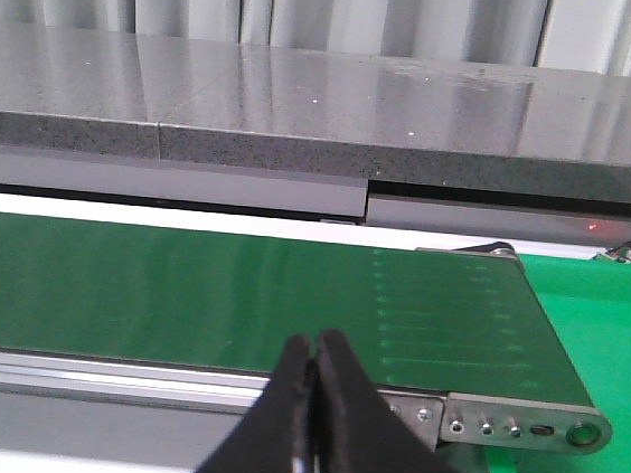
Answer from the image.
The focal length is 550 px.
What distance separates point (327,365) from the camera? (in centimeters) 10 cm.
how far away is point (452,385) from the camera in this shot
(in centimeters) 28 cm.
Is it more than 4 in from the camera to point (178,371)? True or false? True.
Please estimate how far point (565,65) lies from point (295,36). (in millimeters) 524 mm.
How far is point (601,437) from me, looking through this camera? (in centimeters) 28 cm.
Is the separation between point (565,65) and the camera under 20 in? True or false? False.
